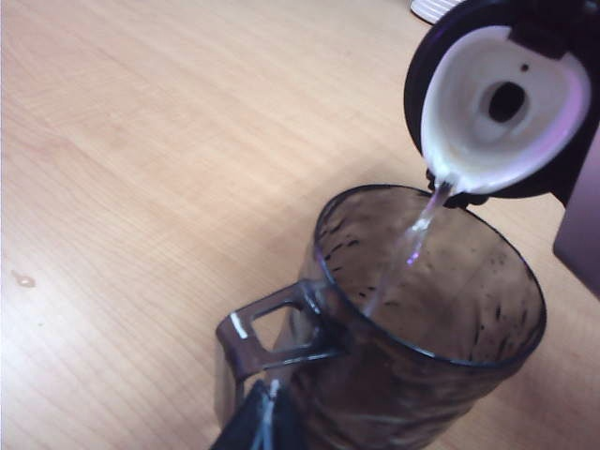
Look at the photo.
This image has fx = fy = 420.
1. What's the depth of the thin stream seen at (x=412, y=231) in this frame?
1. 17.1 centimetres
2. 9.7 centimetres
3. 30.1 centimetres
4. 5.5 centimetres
1
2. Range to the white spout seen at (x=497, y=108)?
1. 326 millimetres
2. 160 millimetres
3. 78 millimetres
2
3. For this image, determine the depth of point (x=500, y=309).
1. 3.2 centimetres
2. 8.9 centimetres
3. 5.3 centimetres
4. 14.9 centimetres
4
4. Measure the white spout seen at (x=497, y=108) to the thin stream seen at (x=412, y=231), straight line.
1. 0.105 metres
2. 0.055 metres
2
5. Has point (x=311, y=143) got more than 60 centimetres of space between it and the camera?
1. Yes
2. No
2
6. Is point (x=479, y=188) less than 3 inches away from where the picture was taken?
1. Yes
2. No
2
